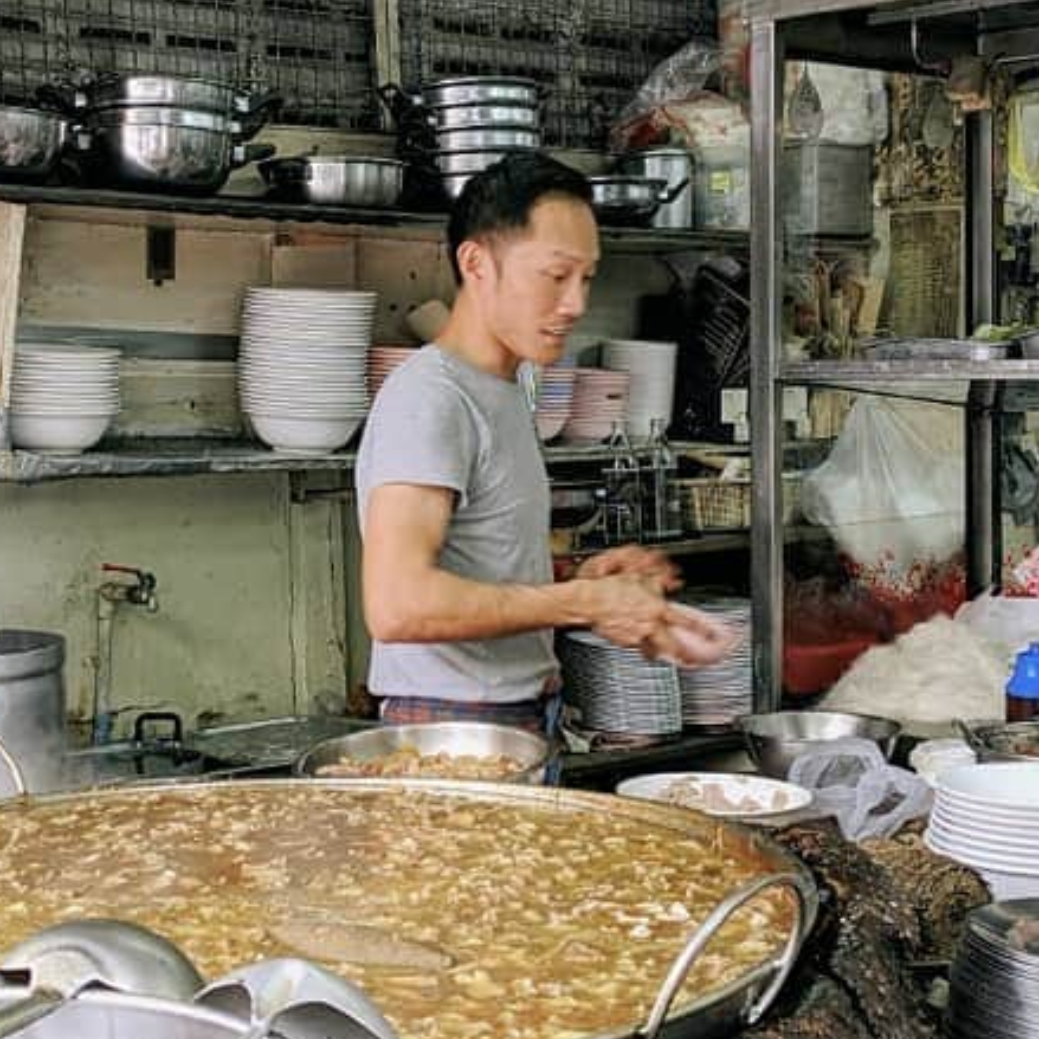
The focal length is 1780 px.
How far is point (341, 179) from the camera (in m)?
4.117
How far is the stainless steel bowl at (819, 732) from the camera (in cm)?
333.0
